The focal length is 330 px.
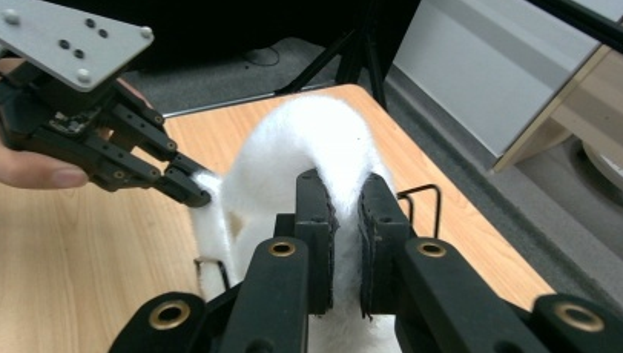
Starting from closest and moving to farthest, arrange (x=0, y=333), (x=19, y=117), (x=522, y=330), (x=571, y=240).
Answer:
1. (x=522, y=330)
2. (x=19, y=117)
3. (x=0, y=333)
4. (x=571, y=240)

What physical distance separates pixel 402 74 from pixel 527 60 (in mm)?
598

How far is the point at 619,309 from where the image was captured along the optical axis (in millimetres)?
1096

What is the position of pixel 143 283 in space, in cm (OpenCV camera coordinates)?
(-16.7, 10.6, 33.0)

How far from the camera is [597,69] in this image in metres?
1.04

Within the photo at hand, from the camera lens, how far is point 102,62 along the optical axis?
6.55 inches

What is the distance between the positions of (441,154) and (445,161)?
47mm

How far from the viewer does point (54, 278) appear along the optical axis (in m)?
0.32

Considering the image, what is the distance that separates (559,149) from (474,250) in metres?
1.56

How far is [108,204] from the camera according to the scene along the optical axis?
0.38m

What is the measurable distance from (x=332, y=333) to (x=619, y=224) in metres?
1.76

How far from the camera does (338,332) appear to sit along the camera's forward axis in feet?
0.30

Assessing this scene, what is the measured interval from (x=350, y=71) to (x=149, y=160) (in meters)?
1.28

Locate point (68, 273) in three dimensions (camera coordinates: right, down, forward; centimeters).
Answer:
(-23.6, 9.5, 32.1)

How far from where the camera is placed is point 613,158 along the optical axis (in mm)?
1076

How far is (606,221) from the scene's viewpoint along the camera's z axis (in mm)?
1339

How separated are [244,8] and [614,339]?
1563 millimetres

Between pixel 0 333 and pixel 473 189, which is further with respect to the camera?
pixel 473 189

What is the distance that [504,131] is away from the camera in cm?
133.5

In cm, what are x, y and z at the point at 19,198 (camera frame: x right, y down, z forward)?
(-32.0, 2.4, 36.1)

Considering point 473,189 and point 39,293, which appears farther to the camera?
point 473,189

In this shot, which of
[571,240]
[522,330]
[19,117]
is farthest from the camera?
[571,240]
